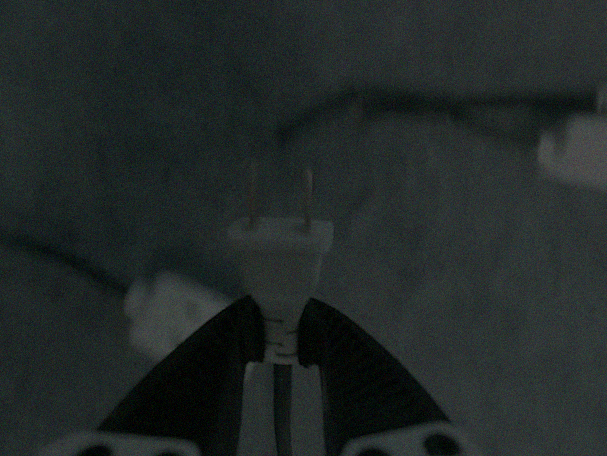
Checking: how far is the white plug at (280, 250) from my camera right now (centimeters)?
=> about 10.6 centimetres
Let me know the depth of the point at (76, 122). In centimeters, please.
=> about 18.4 centimetres
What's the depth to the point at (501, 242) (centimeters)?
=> about 20.8 centimetres
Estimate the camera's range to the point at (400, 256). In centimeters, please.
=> about 20.0 centimetres
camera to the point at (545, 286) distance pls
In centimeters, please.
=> about 21.0 centimetres
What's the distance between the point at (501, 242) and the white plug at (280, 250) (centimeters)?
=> about 14.1 centimetres
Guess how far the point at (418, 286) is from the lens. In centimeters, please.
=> about 20.1 centimetres
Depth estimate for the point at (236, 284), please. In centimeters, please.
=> about 19.2 centimetres
